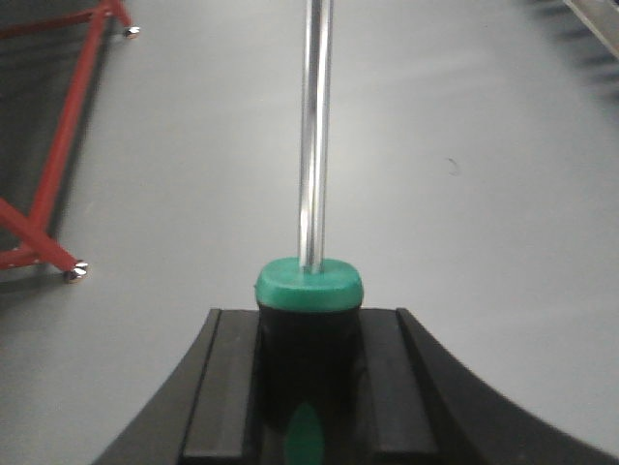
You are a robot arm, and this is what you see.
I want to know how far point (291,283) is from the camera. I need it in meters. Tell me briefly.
That's 0.10 m.

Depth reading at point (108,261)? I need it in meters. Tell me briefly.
The camera is 1.54 m from point (108,261).

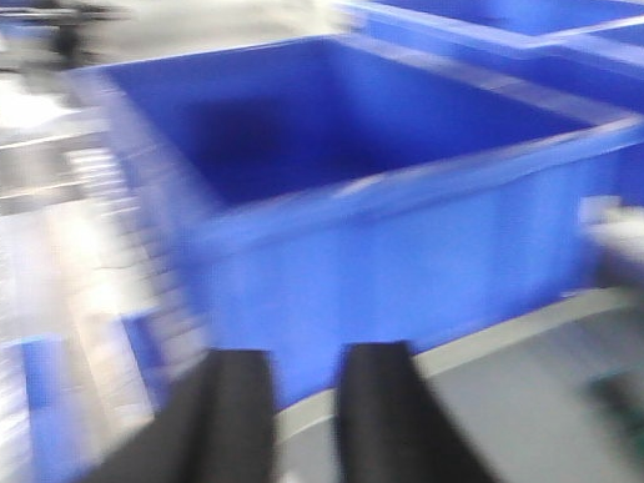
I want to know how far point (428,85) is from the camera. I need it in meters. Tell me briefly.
That's 0.68 m.

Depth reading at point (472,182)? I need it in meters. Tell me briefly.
The camera is 0.42 m from point (472,182).

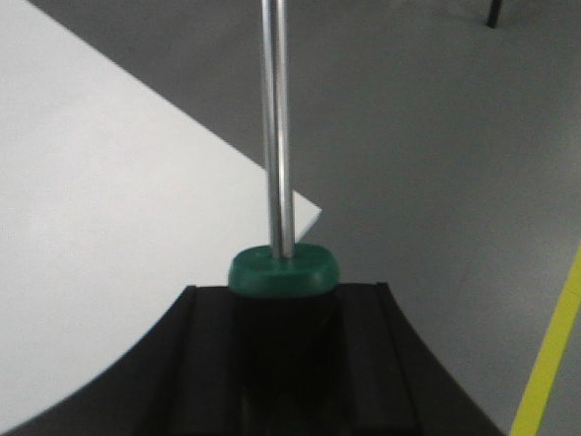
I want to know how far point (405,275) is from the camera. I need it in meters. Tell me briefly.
That's 1.38 m.

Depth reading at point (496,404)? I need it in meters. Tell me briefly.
The camera is 1.27 m from point (496,404).

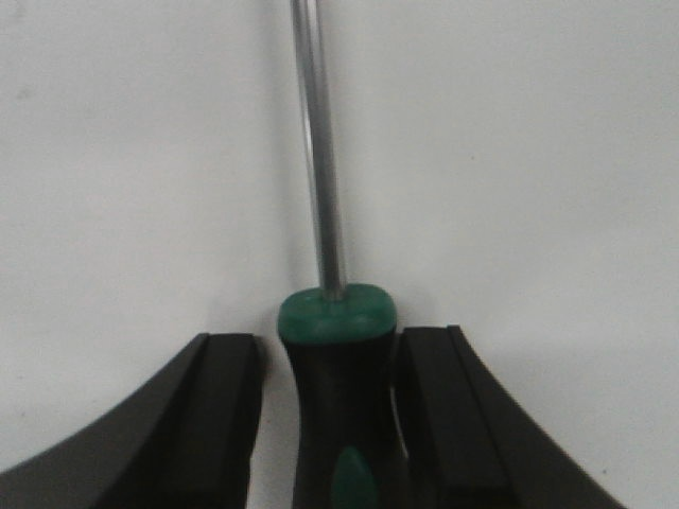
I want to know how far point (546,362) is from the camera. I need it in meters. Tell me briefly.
That's 0.14 m.

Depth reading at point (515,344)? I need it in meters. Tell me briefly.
The camera is 0.13 m from point (515,344).

